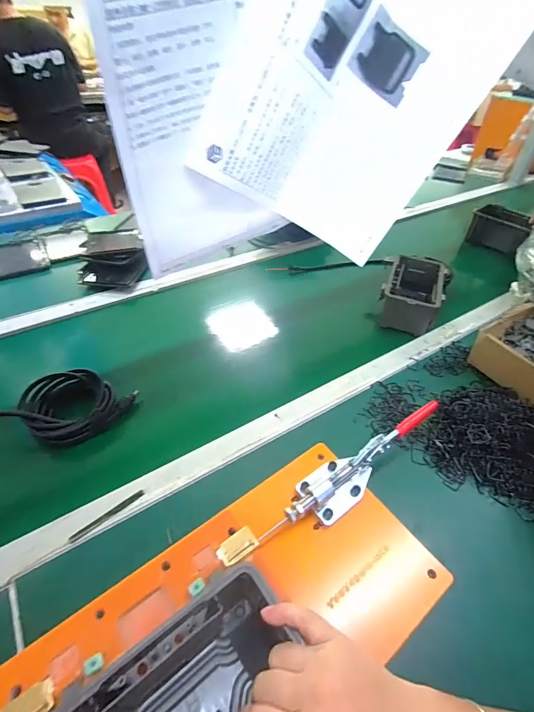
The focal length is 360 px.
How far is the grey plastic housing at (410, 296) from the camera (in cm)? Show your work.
Opposite edges: (422, 257), (402, 332)
Real size ≈ 15.9 cm
Apparent size = √((422 - 402)² + (332 - 257)²) = 78 px
Depth = focal length · real size / apparent size = 360 · 15.9 / 78 = 73.4 cm
